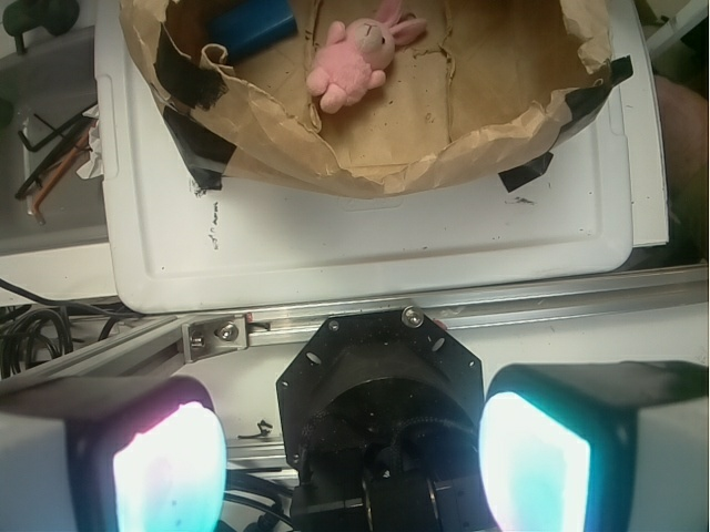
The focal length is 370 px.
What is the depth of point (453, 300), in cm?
27.9
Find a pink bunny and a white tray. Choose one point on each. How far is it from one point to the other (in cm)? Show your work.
Pink bunny: at (348, 67), depth ≈ 24.8 cm
White tray: at (252, 243), depth ≈ 28.5 cm
Difference in the image plane ≈ 14.0 cm
Depth difference = 28.5 − 24.8 = 3.7 cm
Distance = √(difference in the image plane² + depth difference²) = √(14.0² + 3.7²) = 14.5 cm
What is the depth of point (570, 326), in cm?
28.2
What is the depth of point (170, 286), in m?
0.288
